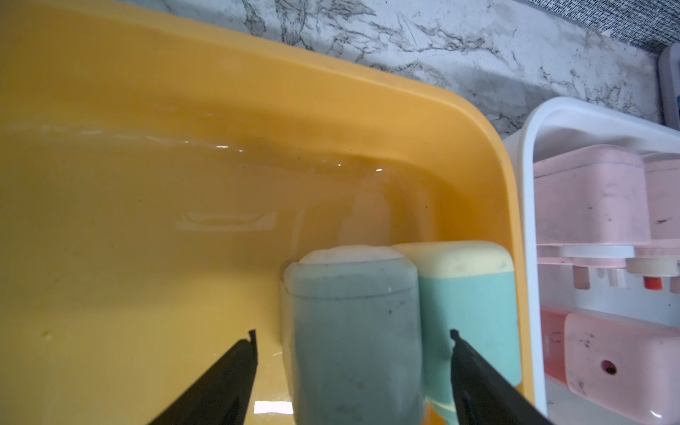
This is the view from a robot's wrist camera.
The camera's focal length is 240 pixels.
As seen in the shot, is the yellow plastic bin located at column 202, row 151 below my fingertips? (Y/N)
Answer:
N
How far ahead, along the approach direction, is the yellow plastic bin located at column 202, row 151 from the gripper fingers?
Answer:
8.6cm
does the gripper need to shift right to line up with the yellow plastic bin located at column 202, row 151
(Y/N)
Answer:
N
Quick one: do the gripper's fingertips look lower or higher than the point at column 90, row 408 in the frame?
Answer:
higher
